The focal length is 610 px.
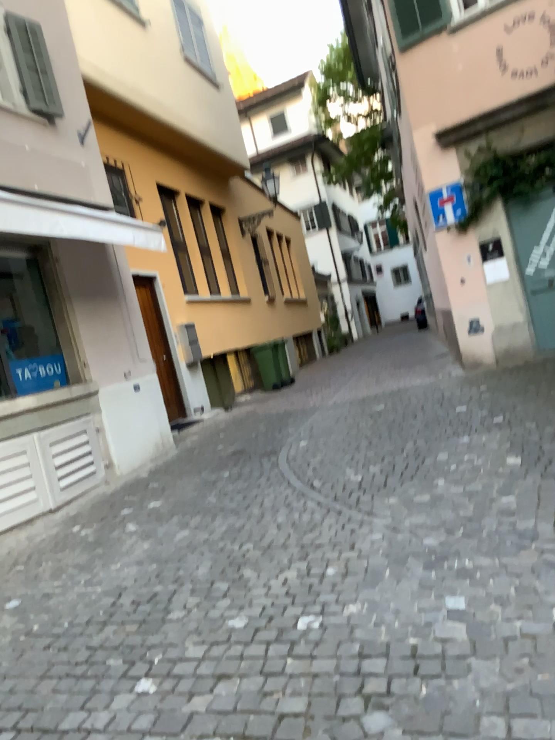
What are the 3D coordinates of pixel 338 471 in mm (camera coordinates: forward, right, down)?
(4789, 486, 855)

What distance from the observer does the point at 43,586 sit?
12.1 feet

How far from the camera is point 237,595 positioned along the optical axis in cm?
309

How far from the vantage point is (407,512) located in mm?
3816

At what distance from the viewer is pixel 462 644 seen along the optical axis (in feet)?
7.72

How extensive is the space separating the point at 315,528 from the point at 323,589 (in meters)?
0.87

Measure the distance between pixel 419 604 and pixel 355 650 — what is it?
41cm

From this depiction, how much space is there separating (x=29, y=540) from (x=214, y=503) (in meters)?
1.48

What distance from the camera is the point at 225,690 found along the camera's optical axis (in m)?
2.27

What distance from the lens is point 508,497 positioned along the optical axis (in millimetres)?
3566

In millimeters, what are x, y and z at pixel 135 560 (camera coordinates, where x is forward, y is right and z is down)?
(3826, -876, 1243)

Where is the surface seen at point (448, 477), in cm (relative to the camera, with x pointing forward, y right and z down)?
(419, 118, 79)

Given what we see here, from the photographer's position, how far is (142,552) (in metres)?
3.97

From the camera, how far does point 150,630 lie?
293 cm

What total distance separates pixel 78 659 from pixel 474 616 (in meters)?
1.76

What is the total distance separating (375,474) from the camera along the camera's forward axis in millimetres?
4605
